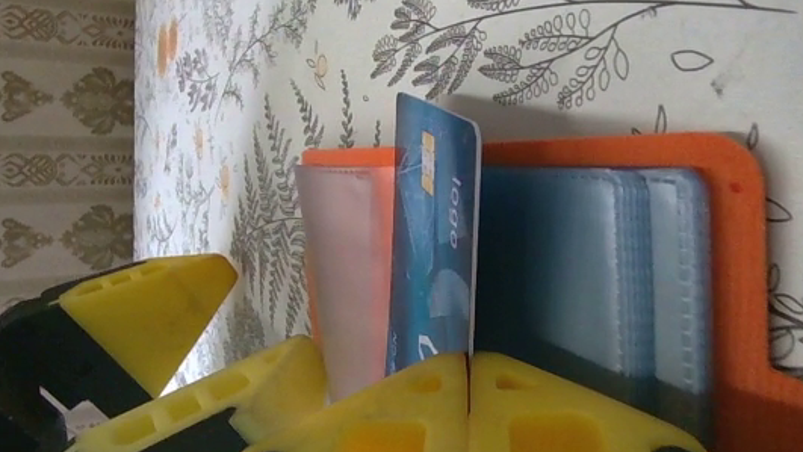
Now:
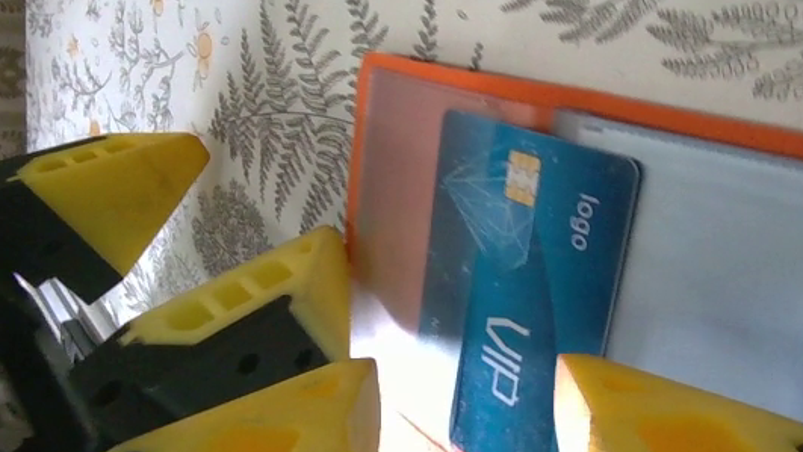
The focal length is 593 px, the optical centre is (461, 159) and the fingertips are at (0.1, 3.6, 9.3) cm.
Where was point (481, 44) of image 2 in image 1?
[379, 120]
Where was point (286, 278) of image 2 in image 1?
[240, 390]
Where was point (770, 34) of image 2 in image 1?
[560, 46]
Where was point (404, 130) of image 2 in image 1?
[333, 213]
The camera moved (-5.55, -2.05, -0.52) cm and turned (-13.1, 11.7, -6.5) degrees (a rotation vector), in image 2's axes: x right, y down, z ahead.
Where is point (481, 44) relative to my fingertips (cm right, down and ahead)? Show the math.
Match in image 1: (379, 120)
Lens distortion: small
Corrected for the turn = (379, 120) rotated by (13.1, -11.7, 6.5) degrees = (257, -44)
Shift in x = 257 − 481 = -224 px
Pixels from centre = 257 − 461 = -204 px
Depth = (focal length × move right − pixels from centre × move ahead) / shift = (593 × (-5.55) − (-204) × (-0.52)) / (-224) = (-3291.15 − 106.08) / (-224) = -3397.23 / (-224) = 15.2 cm
Right of the camera = (x − centre x) × depth / focal length = (481 − 461) × 15.2 / 593 = 0.5 cm
Down from the camera = (y − centre y) × depth / focal length = (44 − 159) × 15.2 / 593 = -2.9 cm
Offset = (right, down, depth) − fingertips = (0.5, -2.9, 15.2) − (0.1, 3.6, 9.3) = (0.4, -6.5, 5.9) cm
Between the fingers? no
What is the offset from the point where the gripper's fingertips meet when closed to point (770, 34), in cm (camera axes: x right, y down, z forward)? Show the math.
Match in image 1: (560, 46)
Lens distortion: small
Corrected for the turn = (560, 46) rotated by (13.1, -11.7, 6.5) degrees = (461, -95)
Shift in x = 461 − 770 = -309 px
Pixels from centre = 461 − 461 = 0 px
Depth = (focal length × move right − pixels from centre × move ahead) / shift = (593 × (-5.55) − 0 × (-0.52)) / (-309) = (-3291.15 − 0) / (-309) = -3291.15 / (-309) = 10.7 cm
Right of the camera = (x − centre x) × depth / focal length = (770 − 461) × 10.7 / 593 = 5.6 cm
Down from the camera = (y − centre y) × depth / focal length = (34 − 159) × 10.7 / 593 = -2.3 cm
Offset = (right, down, depth) − fingertips = (5.6, -2.3, 10.7) − (0.1, 3.6, 9.3) = (5.5, -5.9, 1.4) cm
Between the fingers? no
